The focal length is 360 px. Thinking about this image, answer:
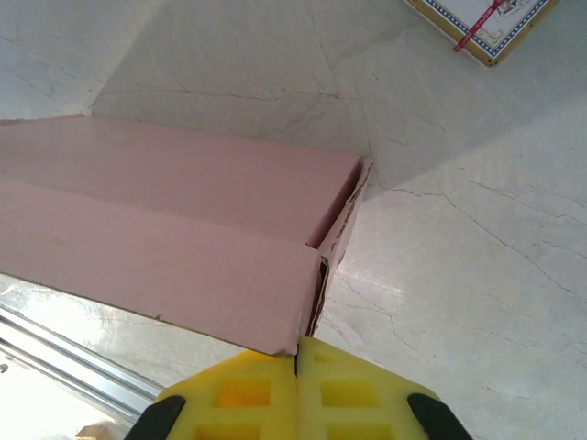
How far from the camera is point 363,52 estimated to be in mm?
193

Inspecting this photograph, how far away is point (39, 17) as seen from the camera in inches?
9.53

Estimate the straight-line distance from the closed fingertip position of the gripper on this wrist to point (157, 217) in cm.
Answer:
5.5

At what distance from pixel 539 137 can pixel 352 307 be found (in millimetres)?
145

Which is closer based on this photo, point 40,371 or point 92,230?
point 92,230

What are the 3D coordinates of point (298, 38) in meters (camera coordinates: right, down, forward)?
(0.005, -0.102, 0.200)

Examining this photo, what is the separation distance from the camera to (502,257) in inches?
8.10

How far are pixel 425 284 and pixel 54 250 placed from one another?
0.198 metres

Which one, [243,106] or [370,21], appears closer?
[370,21]

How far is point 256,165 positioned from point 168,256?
8.0 cm

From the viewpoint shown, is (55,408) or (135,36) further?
(55,408)

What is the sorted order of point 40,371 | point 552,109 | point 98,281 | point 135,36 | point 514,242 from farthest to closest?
point 40,371
point 135,36
point 514,242
point 552,109
point 98,281

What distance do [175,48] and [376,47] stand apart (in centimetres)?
12.2

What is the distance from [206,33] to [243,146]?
7.5cm

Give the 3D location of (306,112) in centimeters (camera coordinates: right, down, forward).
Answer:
(1.0, -6.4, 21.2)

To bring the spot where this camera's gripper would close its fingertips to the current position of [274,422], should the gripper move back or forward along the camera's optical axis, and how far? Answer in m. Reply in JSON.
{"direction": "back", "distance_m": 0.036}

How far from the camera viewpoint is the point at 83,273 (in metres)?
0.089

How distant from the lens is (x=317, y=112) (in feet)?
0.689

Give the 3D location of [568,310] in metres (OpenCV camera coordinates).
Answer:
(0.160, 0.051, 0.204)

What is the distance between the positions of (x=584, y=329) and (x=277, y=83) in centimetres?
22.7

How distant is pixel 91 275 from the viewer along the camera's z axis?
0.089 m

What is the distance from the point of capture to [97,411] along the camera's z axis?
359 mm

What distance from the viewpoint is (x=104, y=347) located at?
1.077ft

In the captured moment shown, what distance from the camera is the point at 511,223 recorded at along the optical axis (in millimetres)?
199

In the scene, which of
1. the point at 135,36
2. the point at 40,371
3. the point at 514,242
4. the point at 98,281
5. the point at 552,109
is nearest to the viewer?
the point at 98,281

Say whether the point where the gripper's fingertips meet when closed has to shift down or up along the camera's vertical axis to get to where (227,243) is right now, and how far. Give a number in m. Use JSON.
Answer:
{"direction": "up", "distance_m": 0.029}

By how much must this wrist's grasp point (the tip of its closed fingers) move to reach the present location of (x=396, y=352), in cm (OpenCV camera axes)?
(7.2, 5.4, 15.1)
